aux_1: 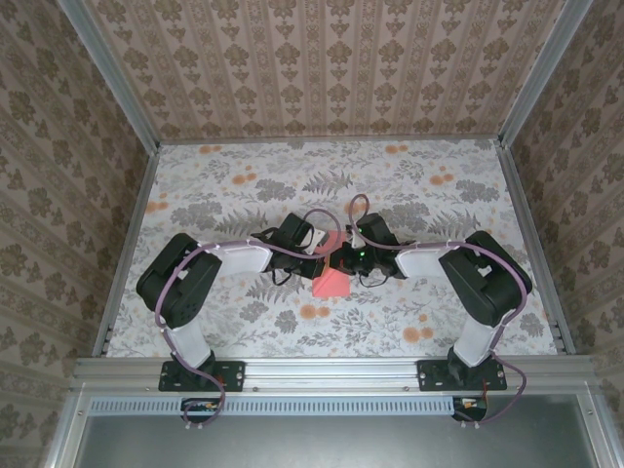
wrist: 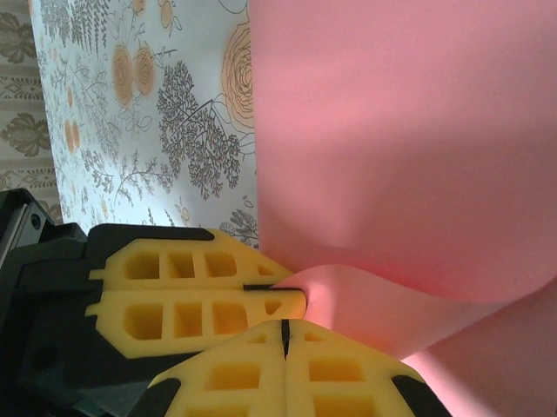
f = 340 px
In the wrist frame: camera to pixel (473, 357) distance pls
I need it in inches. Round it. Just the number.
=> 3
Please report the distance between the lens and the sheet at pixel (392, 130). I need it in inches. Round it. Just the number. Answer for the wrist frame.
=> 3
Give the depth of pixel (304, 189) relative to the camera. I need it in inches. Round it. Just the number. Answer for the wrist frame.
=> 5
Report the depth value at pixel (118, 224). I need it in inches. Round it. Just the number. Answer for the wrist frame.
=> 4
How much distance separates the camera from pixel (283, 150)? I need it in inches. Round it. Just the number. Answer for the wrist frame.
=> 5
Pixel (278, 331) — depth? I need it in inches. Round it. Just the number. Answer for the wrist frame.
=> 3
